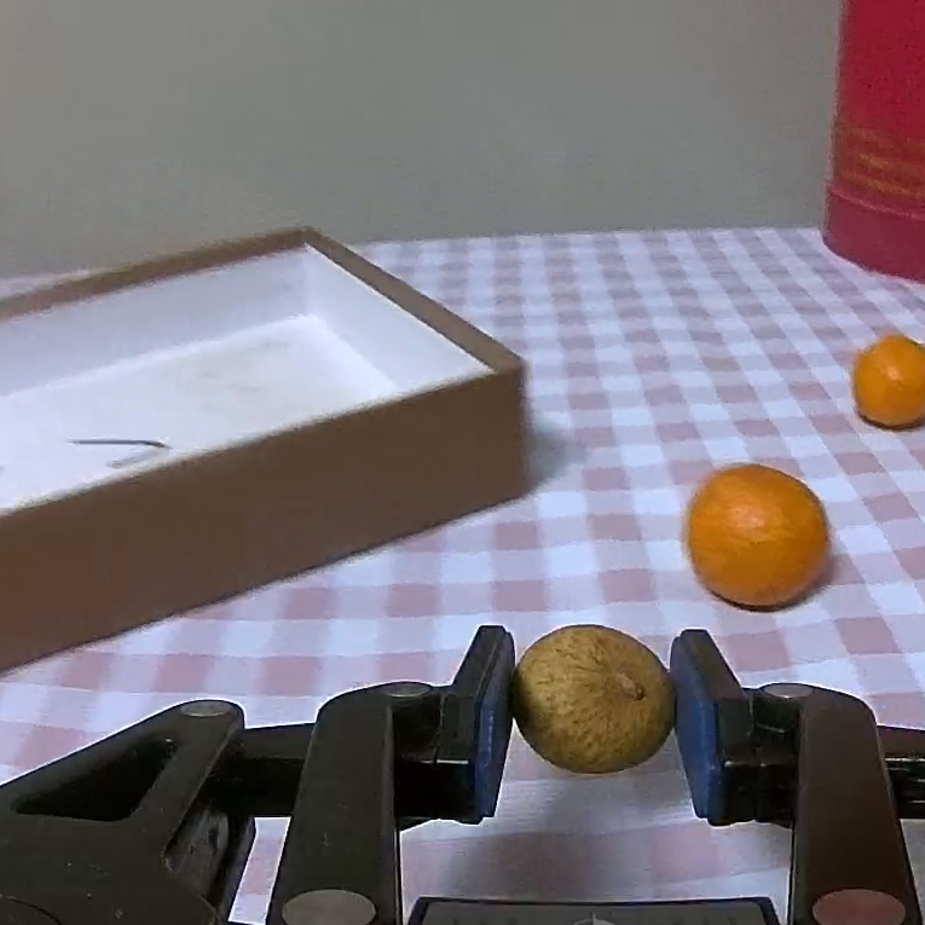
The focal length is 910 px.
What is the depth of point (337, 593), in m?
0.24
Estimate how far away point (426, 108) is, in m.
0.55
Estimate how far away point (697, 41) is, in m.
0.55
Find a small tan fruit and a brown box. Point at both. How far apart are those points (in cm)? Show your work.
Small tan fruit: at (591, 697), depth ~ 13.4 cm
Brown box: at (136, 516), depth ~ 21.3 cm
Gap across the image ~ 12.0 cm
Depth gap = 21.3 - 13.4 = 7.9 cm
Total distance = sqrt(gap across the image**2 + depth gap**2) = sqrt(12.0**2 + 7.9**2) = 14.4 cm
